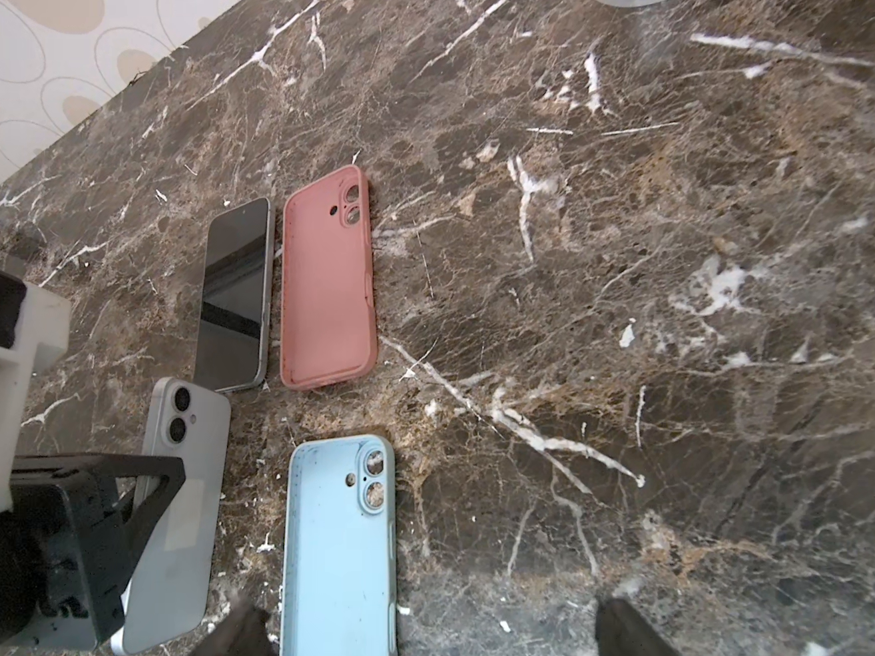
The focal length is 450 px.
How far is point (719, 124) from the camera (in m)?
0.233
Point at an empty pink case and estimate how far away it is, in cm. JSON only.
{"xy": [329, 286], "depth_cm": 31.9}
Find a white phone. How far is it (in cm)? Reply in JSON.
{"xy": [179, 563], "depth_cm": 28.1}
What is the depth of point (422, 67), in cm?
33.5
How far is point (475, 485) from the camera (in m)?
0.243
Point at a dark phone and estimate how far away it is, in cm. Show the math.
Pixel: (239, 293)
Edges: (228, 391), (247, 202)
Apparent size = sqrt((247 - 228)^2 + (391 - 202)^2) = 190 px
Real size: about 14.8 cm
Depth = focal length * real size / apparent size = 450 * 14.8 / 190 = 35.1 cm
